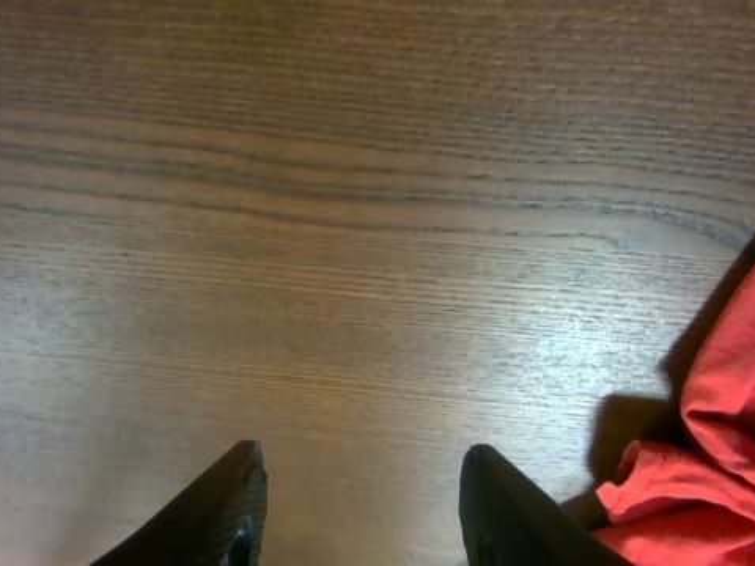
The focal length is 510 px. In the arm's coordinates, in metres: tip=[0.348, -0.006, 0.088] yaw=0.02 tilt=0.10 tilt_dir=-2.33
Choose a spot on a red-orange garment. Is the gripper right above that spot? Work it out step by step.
Red-orange garment: pixel (752, 500)
Spot straight below the gripper: (382, 249)
Error right in the picture ≈ 0.143 m
Error up in the picture ≈ -0.086 m
Picture right, in the arm's axes = (cos(yaw), sin(yaw)) = (cos(0.02), sin(0.02)) = (1.000, 0.020)
Picture up, in the arm's axes = (-sin(yaw), cos(yaw)) = (-0.020, 1.000)
Move = error right * picture right + error up * picture up = 0.143 * (1.000, 0.020) + (-0.086) * (-0.020, 1.000) = (0.145, -0.083) m
Target = tip + move = (0.348, -0.006) + (0.145, -0.083) = (0.493, -0.089) m
Length of the move = sqrt(0.145^2 + (-0.083)^2) = 0.167 m
Lined up (within 0.02 m)? 0.167 >= 0.02, so no
